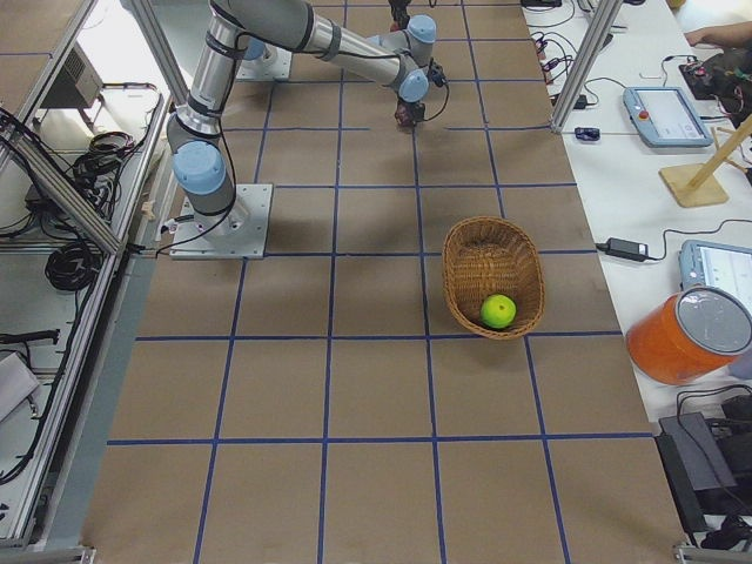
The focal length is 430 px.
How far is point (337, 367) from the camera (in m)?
1.027
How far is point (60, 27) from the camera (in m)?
1.667
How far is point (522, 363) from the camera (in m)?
1.025
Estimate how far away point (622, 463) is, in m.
0.916
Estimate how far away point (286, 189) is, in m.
1.298
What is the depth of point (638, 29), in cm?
181.6
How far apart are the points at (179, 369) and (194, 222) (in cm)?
40.8
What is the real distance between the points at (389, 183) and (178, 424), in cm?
84.8
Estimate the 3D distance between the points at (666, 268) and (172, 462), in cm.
137.2
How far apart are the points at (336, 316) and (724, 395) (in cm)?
96.6
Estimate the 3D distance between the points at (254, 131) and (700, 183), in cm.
143.1
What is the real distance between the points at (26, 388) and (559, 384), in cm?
183.0
